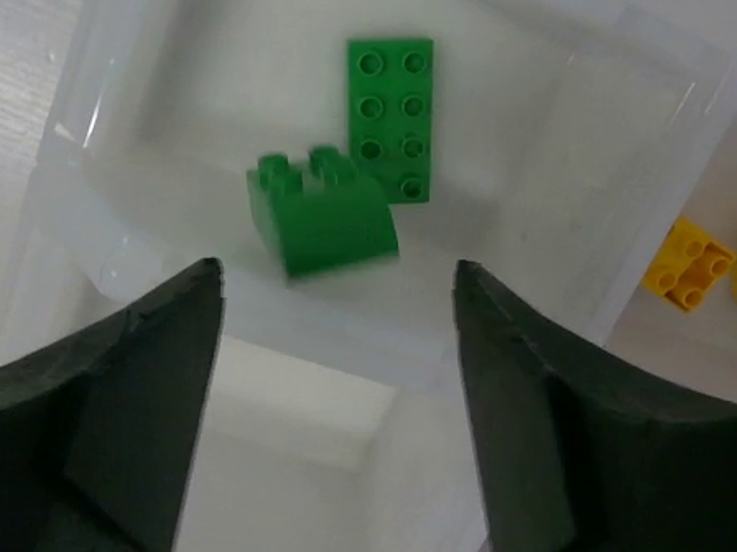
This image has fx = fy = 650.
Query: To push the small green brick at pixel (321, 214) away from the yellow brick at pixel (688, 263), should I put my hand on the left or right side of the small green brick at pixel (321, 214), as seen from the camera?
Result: Right.
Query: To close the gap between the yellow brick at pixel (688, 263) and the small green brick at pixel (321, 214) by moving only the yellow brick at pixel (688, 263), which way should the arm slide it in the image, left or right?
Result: Left.
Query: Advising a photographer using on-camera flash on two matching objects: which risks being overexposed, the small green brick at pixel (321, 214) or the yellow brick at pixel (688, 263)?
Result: The small green brick.
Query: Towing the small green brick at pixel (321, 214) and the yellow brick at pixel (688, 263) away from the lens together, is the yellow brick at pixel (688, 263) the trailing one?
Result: No.
